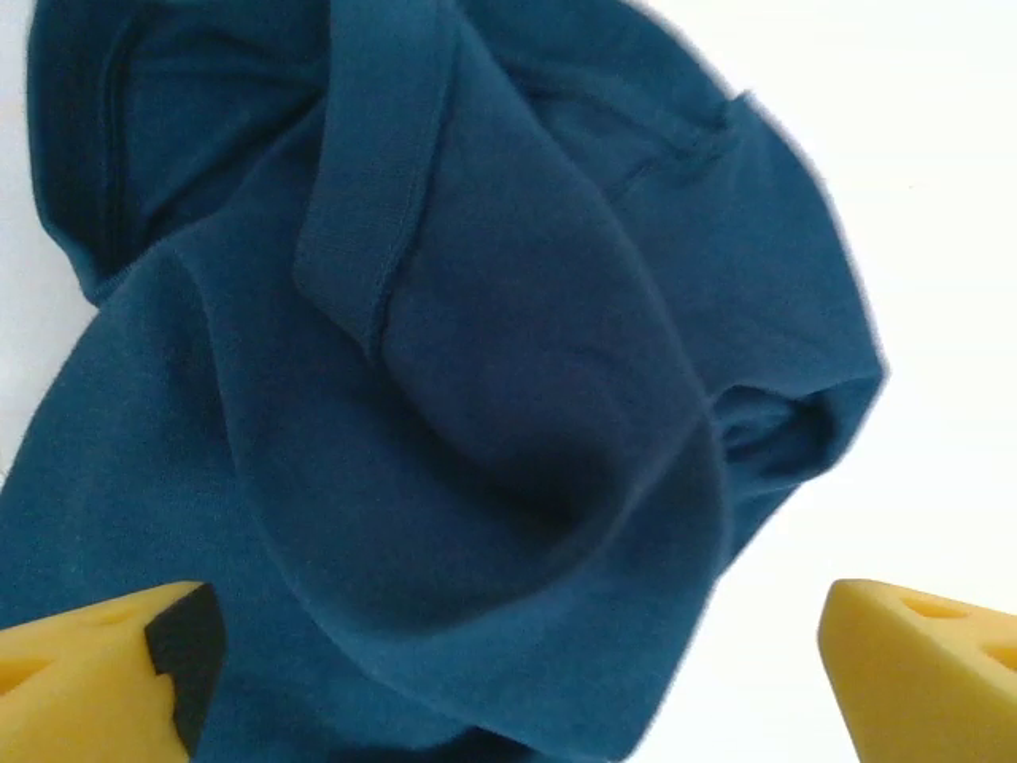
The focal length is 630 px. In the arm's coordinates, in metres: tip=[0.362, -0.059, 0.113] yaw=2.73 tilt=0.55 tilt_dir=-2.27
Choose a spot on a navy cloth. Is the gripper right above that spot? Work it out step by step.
Navy cloth: pixel (477, 414)
Where the gripper would land: (505, 587)
Error right in the image ≈ -0.003 m
Error up in the image ≈ 0.030 m
Image right, in the arm's axes = (cos(yaw), sin(yaw)) = (cos(2.73), sin(2.73)) = (-0.916, 0.400)
Image up, in the arm's axes = (-sin(yaw), cos(yaw)) = (-0.400, -0.916)
Move = error right × image right + error up × image up = -0.003 × (-0.916, 0.400) + 0.030 × (-0.400, -0.916) = (-0.009, -0.029) m
Target = tip + move = (0.362, -0.059) + (-0.009, -0.029) = (0.353, -0.088) m
Length of the move = √((-0.009)² + (-0.029)²) = 0.030 m
Lined up (within 0.02 m)? 0.030 ≥ 0.02, so no
